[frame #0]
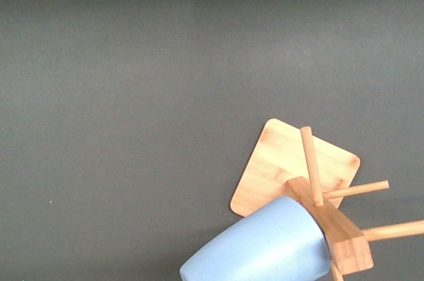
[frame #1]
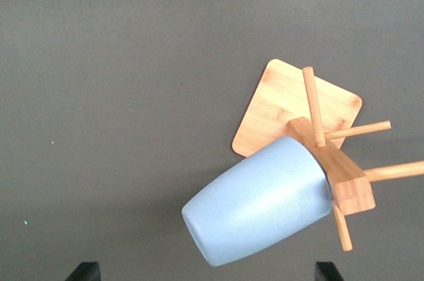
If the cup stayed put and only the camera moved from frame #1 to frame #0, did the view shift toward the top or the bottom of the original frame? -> the top
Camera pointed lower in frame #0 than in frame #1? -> no
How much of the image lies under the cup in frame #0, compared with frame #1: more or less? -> less
